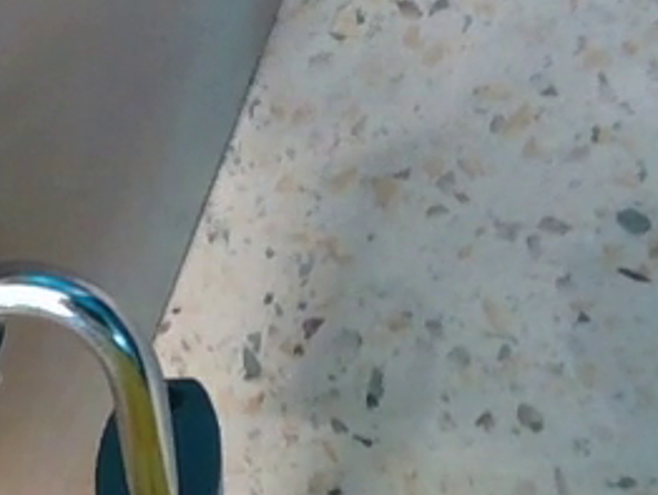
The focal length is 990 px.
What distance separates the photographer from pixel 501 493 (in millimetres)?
117

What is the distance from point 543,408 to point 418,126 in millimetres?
36

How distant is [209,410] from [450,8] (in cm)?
6.1

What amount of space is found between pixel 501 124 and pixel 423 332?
0.086 feet

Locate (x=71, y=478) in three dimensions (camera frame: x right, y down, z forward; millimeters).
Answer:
(-32, 29, 119)

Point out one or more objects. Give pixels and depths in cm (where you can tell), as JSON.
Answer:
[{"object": "silver shackle", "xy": [84, 322]}, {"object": "padlock", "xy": [161, 486], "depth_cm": 8.0}]

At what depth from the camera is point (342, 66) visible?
0.13m

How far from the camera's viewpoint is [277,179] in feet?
0.42

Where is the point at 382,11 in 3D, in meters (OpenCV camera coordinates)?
(0.006, -0.029, 0.125)

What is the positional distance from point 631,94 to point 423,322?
0.04 meters

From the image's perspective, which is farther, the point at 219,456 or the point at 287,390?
the point at 287,390

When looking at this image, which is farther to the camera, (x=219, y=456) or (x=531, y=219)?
(x=531, y=219)

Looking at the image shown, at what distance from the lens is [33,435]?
10.6cm

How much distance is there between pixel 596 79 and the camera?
117 millimetres

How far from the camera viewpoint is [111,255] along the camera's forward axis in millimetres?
103

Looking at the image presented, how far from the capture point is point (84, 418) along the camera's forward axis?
114 mm

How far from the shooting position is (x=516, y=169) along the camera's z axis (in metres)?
0.12
